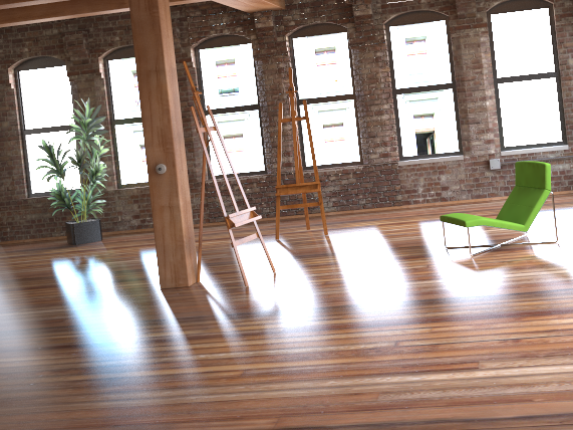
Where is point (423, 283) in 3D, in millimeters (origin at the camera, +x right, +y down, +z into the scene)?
(1145, 571, 7430)

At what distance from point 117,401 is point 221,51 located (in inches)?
351

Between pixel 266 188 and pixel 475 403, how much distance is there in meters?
9.13

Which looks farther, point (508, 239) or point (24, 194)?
point (24, 194)

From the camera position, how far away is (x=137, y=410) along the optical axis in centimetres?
507

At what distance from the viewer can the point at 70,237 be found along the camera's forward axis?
1328 cm

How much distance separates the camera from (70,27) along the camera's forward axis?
1374 centimetres

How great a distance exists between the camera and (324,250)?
9.87 m

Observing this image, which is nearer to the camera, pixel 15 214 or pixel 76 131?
pixel 76 131

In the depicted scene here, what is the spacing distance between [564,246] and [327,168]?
5.40m

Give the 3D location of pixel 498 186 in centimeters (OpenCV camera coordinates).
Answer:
(303, -40, 1258)

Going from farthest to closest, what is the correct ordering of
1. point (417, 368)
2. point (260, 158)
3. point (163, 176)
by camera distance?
1. point (260, 158)
2. point (163, 176)
3. point (417, 368)

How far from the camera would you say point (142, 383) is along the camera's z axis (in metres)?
5.58

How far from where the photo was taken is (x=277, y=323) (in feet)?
22.0

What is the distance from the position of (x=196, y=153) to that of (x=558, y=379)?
9.56 meters

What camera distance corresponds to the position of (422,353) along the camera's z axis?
17.8ft

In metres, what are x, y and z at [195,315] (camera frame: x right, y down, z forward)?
(-0.72, 0.79, 7.32)

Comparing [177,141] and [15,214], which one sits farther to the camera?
[15,214]

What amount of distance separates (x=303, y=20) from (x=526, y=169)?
5.18m

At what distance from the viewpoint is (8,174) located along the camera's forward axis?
47.0 feet

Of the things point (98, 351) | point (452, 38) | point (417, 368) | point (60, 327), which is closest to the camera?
point (417, 368)

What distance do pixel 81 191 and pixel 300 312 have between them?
8064 mm

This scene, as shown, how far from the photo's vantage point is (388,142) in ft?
42.2
